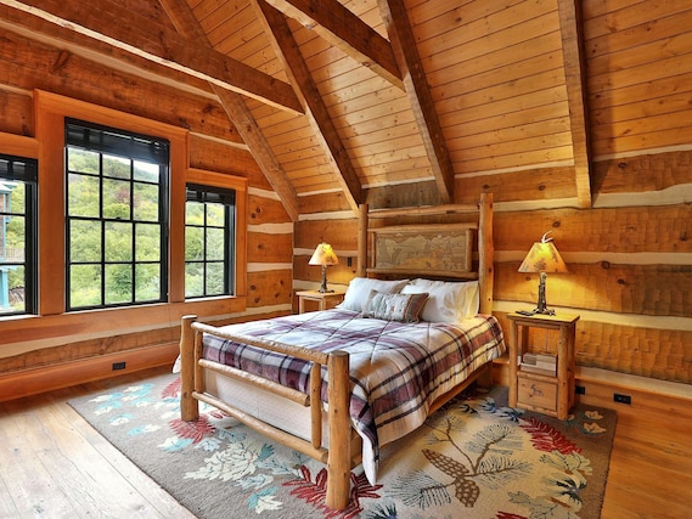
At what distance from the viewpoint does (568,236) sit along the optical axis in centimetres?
328

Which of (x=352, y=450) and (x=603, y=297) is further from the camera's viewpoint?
(x=603, y=297)

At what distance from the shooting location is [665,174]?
2845 millimetres

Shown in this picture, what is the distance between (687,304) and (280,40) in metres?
3.96

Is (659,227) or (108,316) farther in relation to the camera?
(108,316)

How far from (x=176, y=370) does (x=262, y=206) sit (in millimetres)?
2660

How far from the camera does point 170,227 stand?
13.4 ft

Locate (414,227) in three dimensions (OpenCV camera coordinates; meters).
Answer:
(0.75, -0.35, 4.14)

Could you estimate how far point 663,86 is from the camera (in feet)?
8.37

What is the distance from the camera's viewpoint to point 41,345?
10.9ft

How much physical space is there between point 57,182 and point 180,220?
110 centimetres

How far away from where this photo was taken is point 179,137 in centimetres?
411

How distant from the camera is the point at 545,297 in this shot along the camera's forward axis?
10.7 feet

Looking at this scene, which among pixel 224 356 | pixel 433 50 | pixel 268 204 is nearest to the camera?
pixel 224 356

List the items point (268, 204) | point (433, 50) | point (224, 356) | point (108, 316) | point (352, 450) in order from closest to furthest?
1. point (352, 450)
2. point (224, 356)
3. point (433, 50)
4. point (108, 316)
5. point (268, 204)

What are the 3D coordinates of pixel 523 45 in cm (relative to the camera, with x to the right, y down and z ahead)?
(128, -154, 271)

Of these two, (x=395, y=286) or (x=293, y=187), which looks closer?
(x=395, y=286)

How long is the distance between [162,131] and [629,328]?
4670 millimetres

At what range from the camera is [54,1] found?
7.59 feet

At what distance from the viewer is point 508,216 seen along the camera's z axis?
363 cm

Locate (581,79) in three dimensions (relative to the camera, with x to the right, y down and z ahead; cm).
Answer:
(155, -118, 247)

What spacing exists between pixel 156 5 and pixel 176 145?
1.39 meters

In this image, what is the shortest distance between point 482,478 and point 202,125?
4252mm
